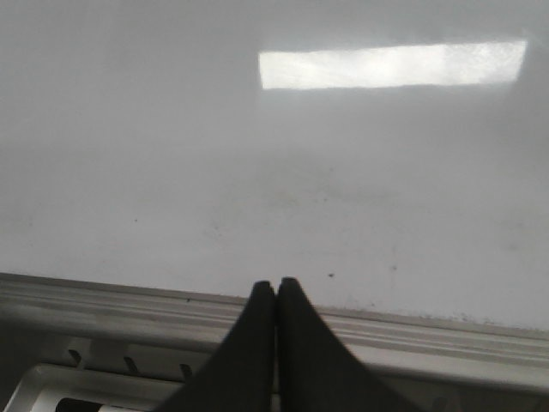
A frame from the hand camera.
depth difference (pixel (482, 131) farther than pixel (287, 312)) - 111 millimetres
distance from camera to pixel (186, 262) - 196 millimetres
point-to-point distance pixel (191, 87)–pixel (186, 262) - 94 millimetres
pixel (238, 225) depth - 202 millimetres
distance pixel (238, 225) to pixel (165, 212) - 37 millimetres
